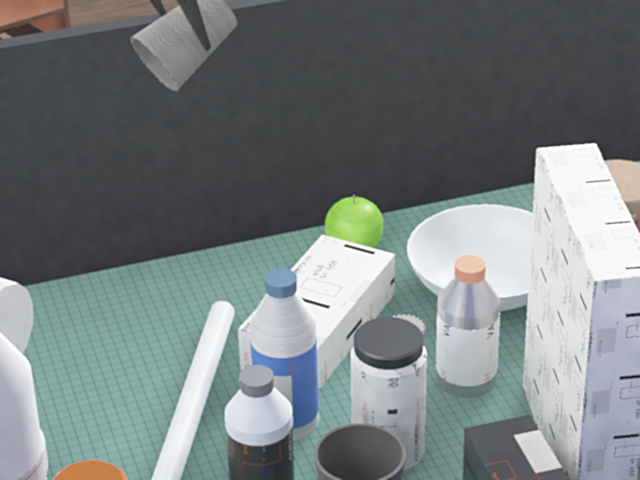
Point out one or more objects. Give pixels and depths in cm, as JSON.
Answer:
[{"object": "bottle", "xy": [288, 347], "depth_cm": 160.6}]

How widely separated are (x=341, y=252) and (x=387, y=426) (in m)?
0.294

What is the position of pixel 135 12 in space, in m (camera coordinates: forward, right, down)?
(4.414, -0.466, -0.575)

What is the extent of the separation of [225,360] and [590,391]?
444 millimetres

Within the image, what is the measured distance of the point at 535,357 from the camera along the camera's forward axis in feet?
5.445

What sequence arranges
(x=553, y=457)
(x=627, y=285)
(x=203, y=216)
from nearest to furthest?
(x=627, y=285) → (x=553, y=457) → (x=203, y=216)

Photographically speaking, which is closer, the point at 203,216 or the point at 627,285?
the point at 627,285

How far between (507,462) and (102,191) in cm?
66.9

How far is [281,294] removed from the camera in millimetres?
1592

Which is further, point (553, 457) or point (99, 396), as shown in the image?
point (99, 396)

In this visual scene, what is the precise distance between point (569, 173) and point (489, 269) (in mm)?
364

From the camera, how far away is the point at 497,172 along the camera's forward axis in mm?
2163

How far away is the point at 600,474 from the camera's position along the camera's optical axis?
1528 millimetres

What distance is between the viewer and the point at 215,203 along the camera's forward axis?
2.053 m

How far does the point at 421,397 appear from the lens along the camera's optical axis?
1593 millimetres

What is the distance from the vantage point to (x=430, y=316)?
1830 millimetres

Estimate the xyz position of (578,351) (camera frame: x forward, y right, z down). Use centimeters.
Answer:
(148.0, 21.9, 9.4)

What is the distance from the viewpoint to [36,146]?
1.935 meters
